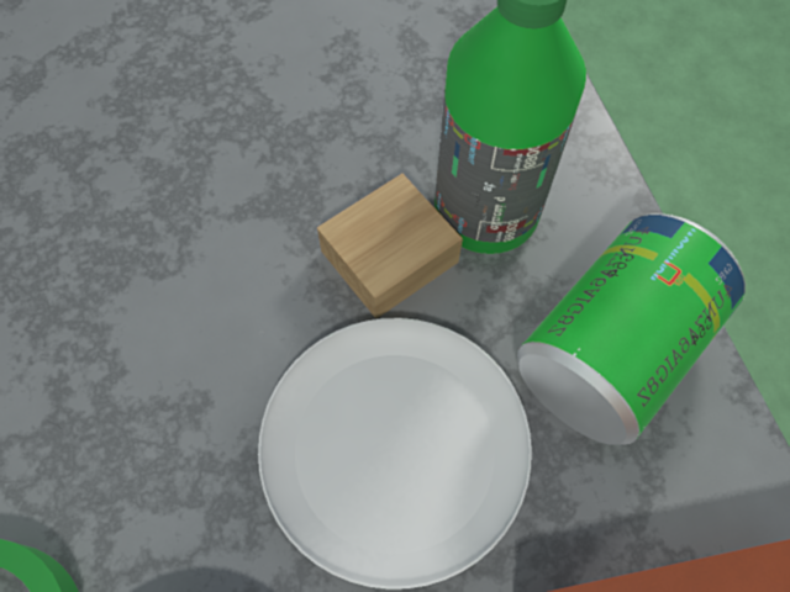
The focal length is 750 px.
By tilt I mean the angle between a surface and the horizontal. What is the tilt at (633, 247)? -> 41°
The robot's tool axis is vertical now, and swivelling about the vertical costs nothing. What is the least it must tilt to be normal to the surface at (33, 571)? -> 0°
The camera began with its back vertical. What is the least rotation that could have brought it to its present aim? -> 65°
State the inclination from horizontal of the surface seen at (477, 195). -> 90°
